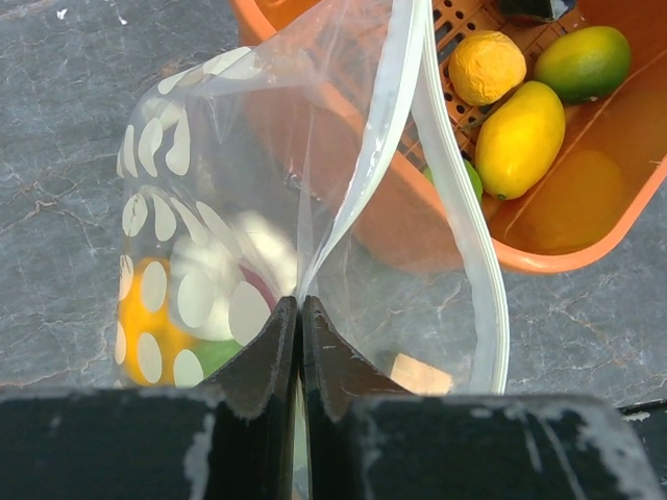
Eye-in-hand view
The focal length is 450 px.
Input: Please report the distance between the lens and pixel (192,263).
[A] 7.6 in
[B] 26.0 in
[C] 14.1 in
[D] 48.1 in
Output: A
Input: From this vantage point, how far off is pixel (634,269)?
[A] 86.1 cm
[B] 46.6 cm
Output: B
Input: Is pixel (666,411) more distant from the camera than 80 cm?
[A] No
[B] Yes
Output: A
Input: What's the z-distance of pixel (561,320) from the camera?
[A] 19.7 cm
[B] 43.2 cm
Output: B
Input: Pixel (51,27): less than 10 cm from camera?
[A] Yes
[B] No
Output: B
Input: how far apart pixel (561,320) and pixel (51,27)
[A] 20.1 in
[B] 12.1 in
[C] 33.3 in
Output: A
